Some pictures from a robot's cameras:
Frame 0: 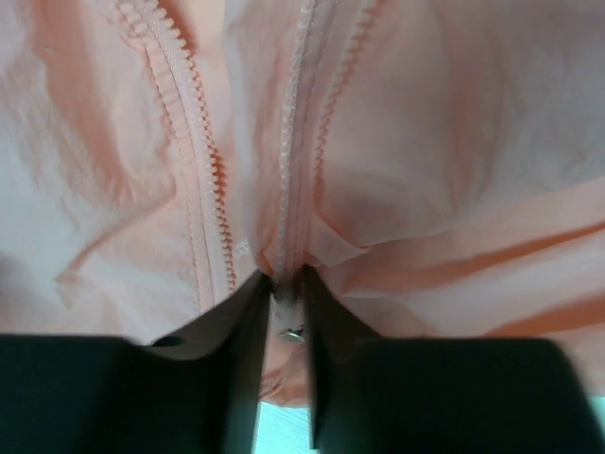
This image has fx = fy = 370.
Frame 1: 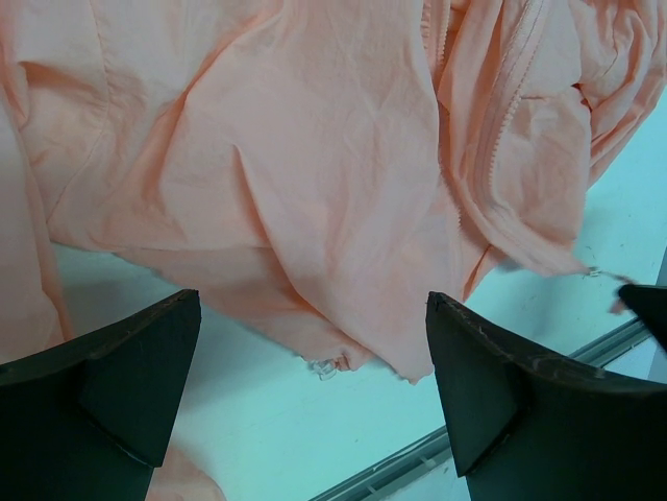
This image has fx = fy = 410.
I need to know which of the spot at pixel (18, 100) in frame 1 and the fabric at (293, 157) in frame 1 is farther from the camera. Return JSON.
{"answer": "fabric at (293, 157) in frame 1"}
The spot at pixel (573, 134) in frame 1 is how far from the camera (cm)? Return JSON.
{"answer_cm": 29.8}
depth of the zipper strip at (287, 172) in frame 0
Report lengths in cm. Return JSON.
{"answer_cm": 12.1}
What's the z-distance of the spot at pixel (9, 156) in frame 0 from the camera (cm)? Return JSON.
{"answer_cm": 13.1}
